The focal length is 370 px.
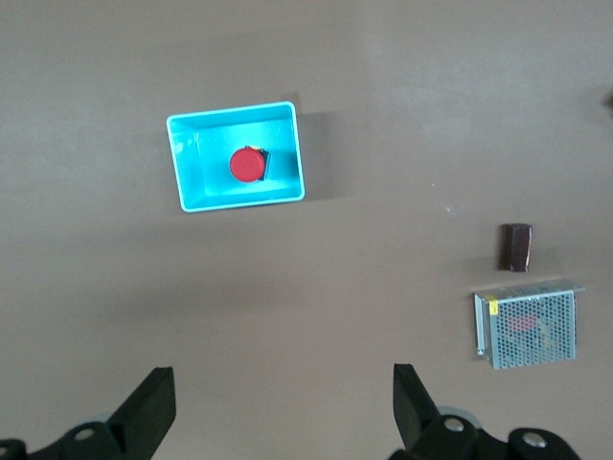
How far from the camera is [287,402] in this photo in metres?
0.556

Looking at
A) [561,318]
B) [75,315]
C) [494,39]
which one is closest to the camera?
[494,39]

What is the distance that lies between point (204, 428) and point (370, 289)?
0.336 meters

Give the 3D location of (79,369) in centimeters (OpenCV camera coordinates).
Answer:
(-34.6, 20.3, 55.2)

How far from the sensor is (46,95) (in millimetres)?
474

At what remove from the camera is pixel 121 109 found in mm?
476

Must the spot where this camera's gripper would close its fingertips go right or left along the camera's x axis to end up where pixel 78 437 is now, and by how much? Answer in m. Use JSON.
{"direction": "left", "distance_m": 0.053}

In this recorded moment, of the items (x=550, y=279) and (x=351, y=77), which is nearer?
(x=351, y=77)

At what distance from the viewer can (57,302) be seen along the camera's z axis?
1.741ft

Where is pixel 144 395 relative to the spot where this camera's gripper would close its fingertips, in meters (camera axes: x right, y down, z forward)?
(-0.046, -0.007, -0.039)

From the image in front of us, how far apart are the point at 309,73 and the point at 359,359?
1.306ft

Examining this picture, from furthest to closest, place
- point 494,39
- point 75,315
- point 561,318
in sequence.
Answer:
1. point 75,315
2. point 561,318
3. point 494,39

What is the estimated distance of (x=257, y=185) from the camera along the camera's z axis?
491 millimetres

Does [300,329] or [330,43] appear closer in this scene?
[330,43]

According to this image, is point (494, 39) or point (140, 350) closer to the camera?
point (494, 39)

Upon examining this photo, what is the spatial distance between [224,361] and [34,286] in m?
0.292

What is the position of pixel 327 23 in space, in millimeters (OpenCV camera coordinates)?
(21, -257, 450)

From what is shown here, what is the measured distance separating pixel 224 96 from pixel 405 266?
0.328 metres

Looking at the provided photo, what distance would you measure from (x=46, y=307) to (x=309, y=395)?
15.96 inches

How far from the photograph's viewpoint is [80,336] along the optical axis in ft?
1.776

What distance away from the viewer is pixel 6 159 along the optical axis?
491mm

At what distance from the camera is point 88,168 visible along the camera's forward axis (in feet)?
1.612

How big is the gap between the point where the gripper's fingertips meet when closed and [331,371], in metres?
0.406

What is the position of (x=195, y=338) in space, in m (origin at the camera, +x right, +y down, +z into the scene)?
(-0.165, 0.152, 0.538)

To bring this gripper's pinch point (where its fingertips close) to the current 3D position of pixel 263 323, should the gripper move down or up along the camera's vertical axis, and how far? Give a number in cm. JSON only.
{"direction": "down", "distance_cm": 6.5}

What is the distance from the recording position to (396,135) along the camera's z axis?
47.5 centimetres

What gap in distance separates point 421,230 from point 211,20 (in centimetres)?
37.7
